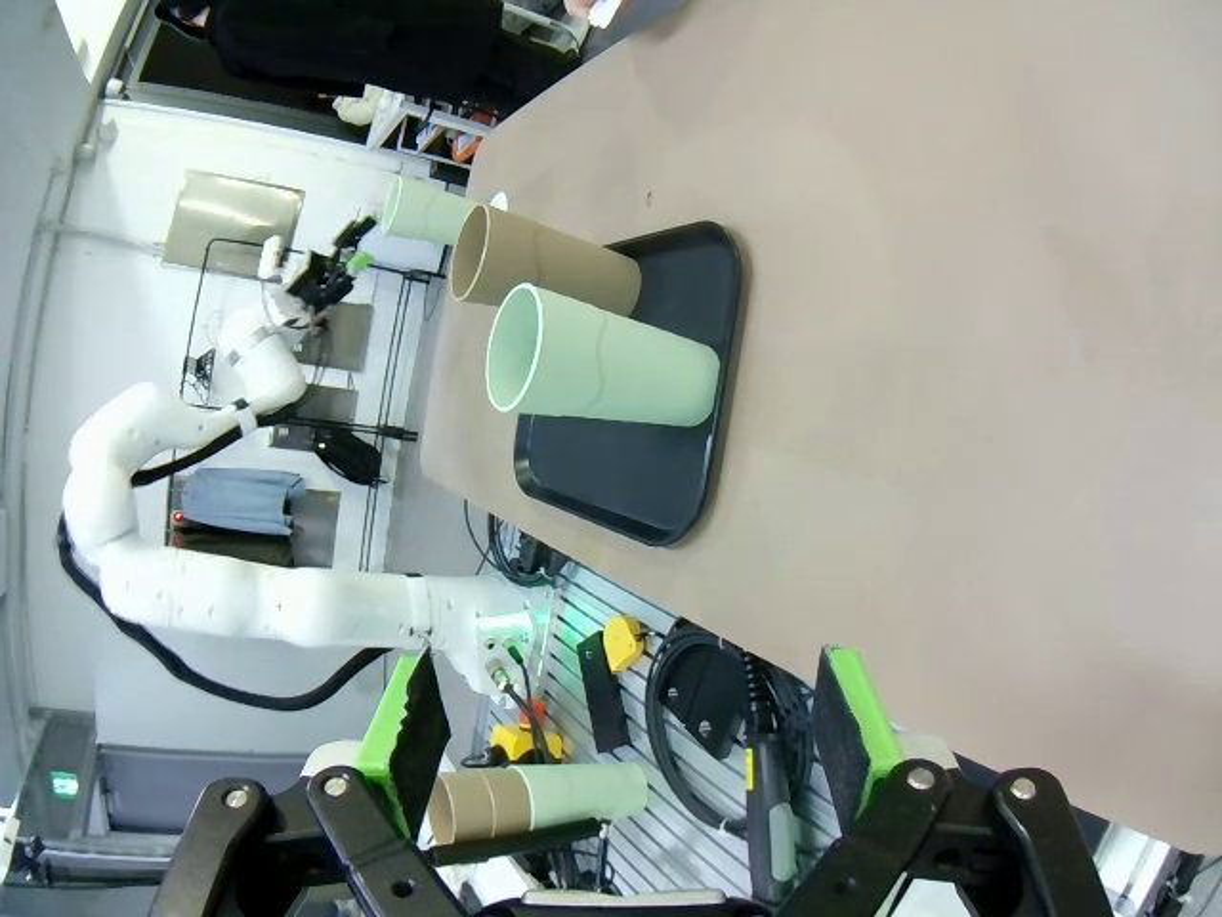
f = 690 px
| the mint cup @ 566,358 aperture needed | 71 millimeters |
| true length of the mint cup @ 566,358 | 171 millimeters |
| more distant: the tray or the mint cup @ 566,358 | The tray |
